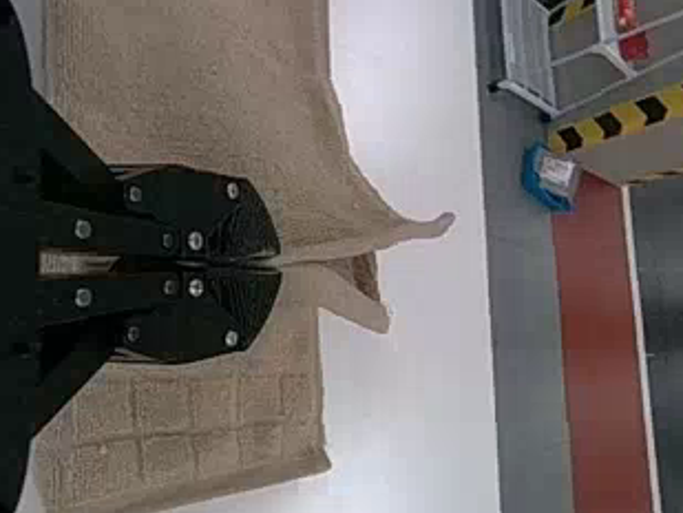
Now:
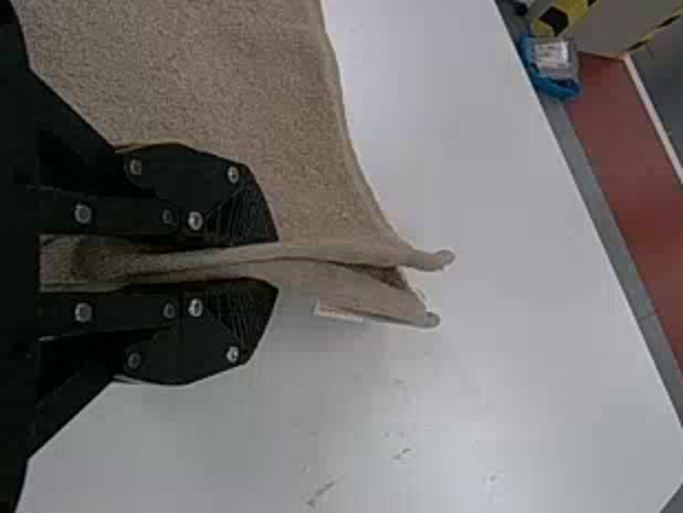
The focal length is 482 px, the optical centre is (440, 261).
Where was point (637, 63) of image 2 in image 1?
[632, 195]
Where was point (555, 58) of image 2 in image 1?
[559, 175]
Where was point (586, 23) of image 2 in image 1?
[596, 152]
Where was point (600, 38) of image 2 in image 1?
[605, 165]
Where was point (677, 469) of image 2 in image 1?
out of view
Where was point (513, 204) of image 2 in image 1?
[427, 448]
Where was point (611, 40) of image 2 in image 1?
[614, 170]
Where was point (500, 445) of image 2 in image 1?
out of view
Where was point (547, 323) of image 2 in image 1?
out of view
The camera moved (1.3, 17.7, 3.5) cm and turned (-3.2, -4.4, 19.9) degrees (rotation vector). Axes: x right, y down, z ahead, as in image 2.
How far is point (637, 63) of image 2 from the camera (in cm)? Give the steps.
In image 1: (632, 195)
Lens distortion: small
Corrected for the turn = (632, 195) rotated by (3.2, 4.4, -19.9) degrees = (638, 94)
Parallax in y = 94 - 63 = 31 px
Pixels from centre = 94 - 261 = -167 px
Depth = (focal length * move down - pixels from centre * move ahead) / parallax = (482 * 17.7 - (-167) * 3.5) / 31 = (8531.4 - (-584.5)) / 31 = 9115.9 / 31 = 294.1 cm
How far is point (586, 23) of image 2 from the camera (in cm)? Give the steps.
In image 1: (596, 152)
Lens distortion: small
Corrected for the turn = (596, 152) rotated by (3.2, 4.4, -19.9) degrees = (587, 65)
Parallax in y = 65 - 23 = 42 px
Pixels from centre = 65 - 261 = -196 px
Depth = (focal length * move down - pixels from centre * move ahead) / parallax = (482 * 17.7 - (-196) * 3.5) / 42 = (8531.4 - (-686)) / 42 = 9217.4 / 42 = 219.5 cm
